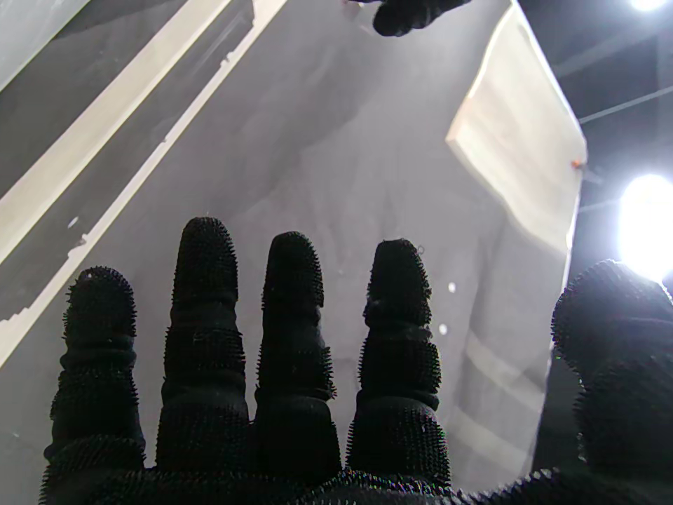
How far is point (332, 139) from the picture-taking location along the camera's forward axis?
648 mm

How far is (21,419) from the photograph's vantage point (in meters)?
0.347

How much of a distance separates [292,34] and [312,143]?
0.583 feet

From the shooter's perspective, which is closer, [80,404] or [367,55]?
[80,404]

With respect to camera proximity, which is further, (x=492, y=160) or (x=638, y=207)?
(x=638, y=207)

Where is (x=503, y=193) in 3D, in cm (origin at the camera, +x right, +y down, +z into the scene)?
(38.5, -13.8, 95.9)

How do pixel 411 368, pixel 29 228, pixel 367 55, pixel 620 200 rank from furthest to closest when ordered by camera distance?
pixel 620 200, pixel 367 55, pixel 29 228, pixel 411 368

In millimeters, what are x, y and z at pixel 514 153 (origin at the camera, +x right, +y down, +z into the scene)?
(429, -243, 1007)

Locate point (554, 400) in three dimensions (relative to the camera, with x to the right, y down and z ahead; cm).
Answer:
(52.9, 36.4, 100.9)

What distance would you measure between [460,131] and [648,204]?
1991 mm

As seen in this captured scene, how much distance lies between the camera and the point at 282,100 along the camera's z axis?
0.591 m

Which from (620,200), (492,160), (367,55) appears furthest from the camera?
(620,200)

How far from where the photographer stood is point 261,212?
1.818 feet

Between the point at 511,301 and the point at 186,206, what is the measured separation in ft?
2.490

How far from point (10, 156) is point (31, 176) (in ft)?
0.086

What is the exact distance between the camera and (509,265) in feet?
3.093

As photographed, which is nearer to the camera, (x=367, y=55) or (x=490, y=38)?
(x=367, y=55)

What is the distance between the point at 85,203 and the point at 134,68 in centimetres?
18.5

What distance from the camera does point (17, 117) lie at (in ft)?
1.206

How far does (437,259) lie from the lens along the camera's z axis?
788 mm

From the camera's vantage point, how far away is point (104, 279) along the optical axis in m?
0.090

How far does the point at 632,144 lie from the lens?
2788mm
